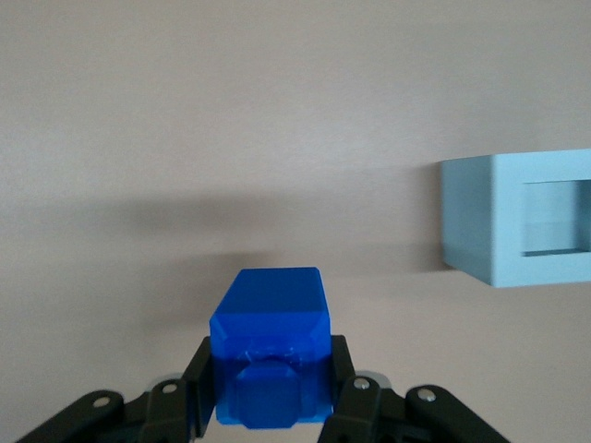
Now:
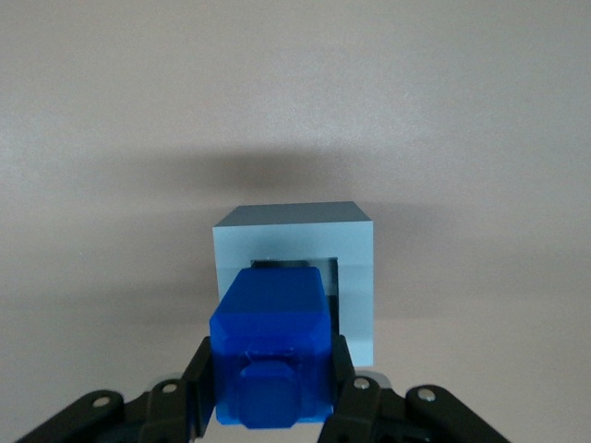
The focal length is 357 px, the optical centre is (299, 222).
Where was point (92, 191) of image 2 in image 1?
[312, 147]
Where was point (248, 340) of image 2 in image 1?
moved
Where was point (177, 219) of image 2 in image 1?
[388, 173]
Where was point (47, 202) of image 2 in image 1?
[268, 158]
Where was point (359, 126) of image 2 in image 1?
[548, 89]
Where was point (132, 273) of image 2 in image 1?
[342, 226]
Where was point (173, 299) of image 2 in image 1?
[378, 250]
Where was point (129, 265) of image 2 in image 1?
[340, 217]
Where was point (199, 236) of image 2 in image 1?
[407, 189]
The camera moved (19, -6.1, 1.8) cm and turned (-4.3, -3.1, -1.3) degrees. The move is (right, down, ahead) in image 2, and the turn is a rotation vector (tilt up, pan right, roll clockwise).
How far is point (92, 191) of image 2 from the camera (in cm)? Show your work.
In image 1: (312, 147)
Lens distortion: small
With the camera's turn undone = (312, 147) rotated by (4.3, 3.1, 1.3) degrees = (334, 119)
Shift in x = 334 - 92 = 242 px
Pixels from centre = 334 - 299 = 35 px
Depth = (focal length · move right - pixels from centre · move ahead) / shift = (357 · 19 - 35 · 1.8) / 242 = (6783 - 63) / 242 = 6720 / 242 = 27.8 cm
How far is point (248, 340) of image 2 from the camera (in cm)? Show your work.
In image 1: it moved, so can't triangulate
Depth by eye ≈ 13.3 cm
